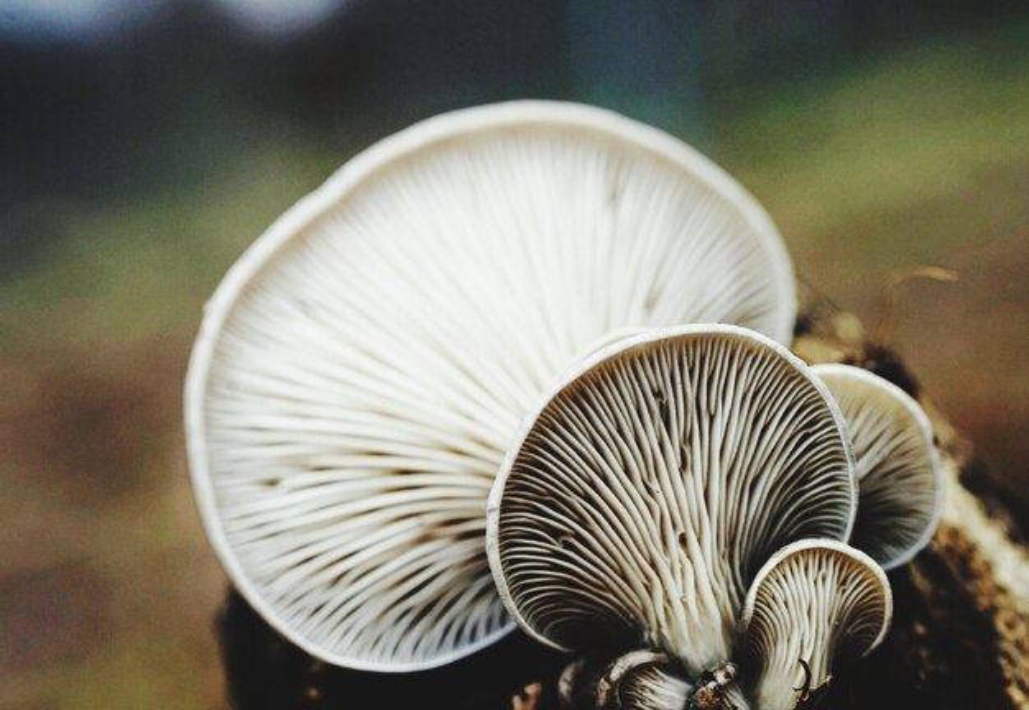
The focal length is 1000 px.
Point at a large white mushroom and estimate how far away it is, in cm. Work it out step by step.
Position in the image: (442, 359)
Opposite edges: (230, 576), (664, 137)
Apparent size = sqrt((664 - 230)^2 + (576 - 137)^2) = 617 px
Real size ≈ 7.8 cm
Depth = focal length * real size / apparent size = 1000 * 7.8 / 617 = 12.6 cm
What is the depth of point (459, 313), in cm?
12.5
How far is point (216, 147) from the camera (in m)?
0.166
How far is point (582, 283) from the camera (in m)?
0.129
